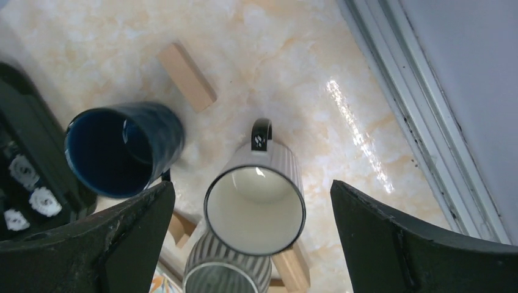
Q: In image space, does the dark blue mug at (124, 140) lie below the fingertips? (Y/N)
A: N
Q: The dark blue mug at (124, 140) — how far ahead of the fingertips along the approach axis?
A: 129 millimeters
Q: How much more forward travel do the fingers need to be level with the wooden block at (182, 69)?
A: 165 millimeters
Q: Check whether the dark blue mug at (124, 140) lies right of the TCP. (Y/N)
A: N
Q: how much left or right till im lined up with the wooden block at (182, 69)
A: 78 millimeters to the left
